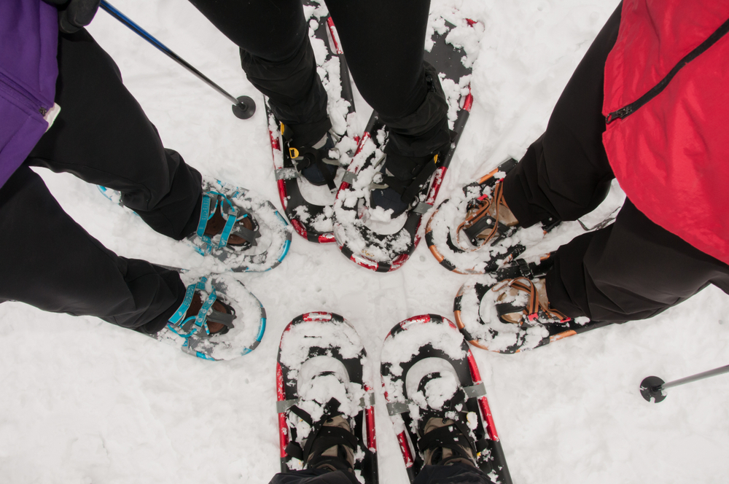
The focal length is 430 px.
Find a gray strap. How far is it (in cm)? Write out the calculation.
Pixel: (295, 401)
Endpoints: (275, 405), (374, 399)
Size in the image = sqrt((374 - 275)^2 + (405 - 399)^2) = 99 px
Actual size: about 20.5 cm
Depth = focal length * actual size / size in the image = 430 * 20.5 / 99 = 89.0 cm
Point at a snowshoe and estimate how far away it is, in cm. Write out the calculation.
Pixel: (364, 173)
Endpoints: (356, 261), (472, 22)
Size in the image = sqrt((472 - 356)^2 + (261 - 22)^2) = 266 px
Actual size: about 58.8 cm
Depth = focal length * actual size / size in the image = 430 * 58.8 / 266 = 95.1 cm
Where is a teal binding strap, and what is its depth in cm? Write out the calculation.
Pixel: (210, 215)
Endpoints: (208, 253), (220, 193)
Size in the image = sqrt((220 - 208)^2 + (253 - 193)^2) = 61 px
Actual size: about 12.8 cm
Depth = focal length * actual size / size in the image = 430 * 12.8 / 61 = 90.2 cm
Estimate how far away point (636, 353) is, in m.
0.940
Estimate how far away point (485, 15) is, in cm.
103.7
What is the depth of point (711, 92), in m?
0.420
